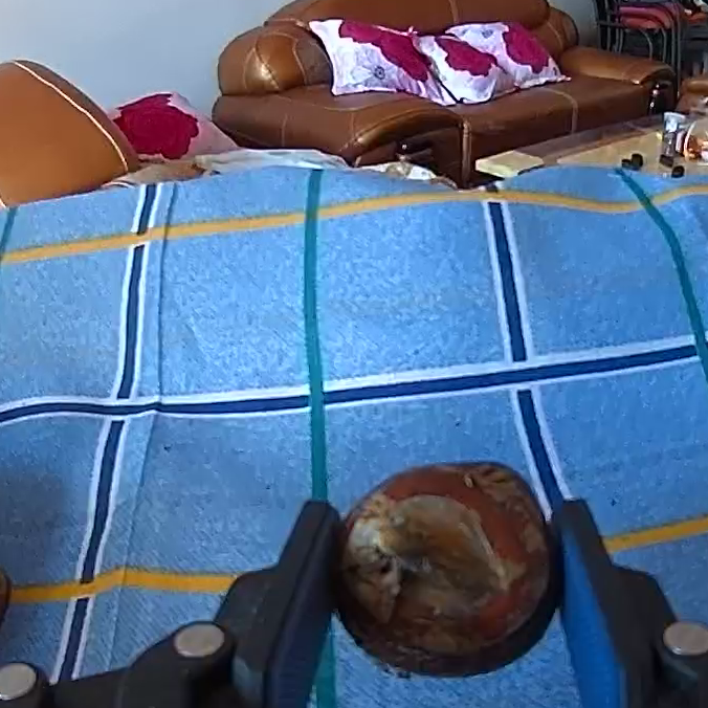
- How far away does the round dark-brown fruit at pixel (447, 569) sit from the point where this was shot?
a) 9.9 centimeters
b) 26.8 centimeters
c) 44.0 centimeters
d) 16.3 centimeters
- a)
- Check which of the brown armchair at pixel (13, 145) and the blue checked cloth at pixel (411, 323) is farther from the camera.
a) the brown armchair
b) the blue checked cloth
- a)
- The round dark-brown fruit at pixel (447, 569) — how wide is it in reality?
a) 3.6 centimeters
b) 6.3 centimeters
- a)
